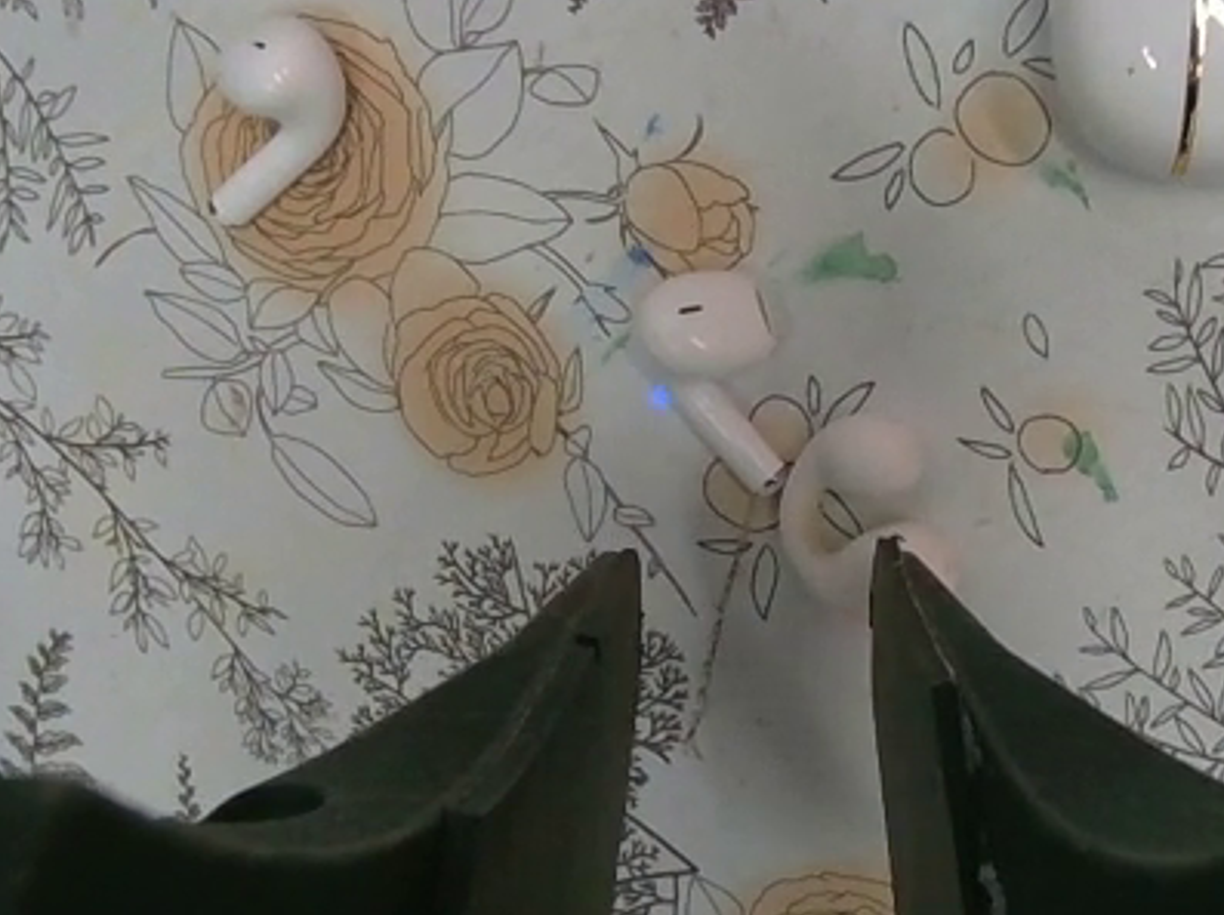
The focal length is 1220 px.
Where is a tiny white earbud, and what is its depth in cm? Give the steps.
Position in the image: (282, 72)
Edges: (275, 198), (285, 16)
Span in pixels = √((285 - 275)² + (198 - 16)²) = 182 px
True span ≈ 2.6 cm
Distance from the camera = focal length × true span / span in pixels = 1220 × 2.6 / 182 = 17.4 cm
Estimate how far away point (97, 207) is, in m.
0.18
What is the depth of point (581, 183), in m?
0.17
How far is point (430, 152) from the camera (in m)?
0.17
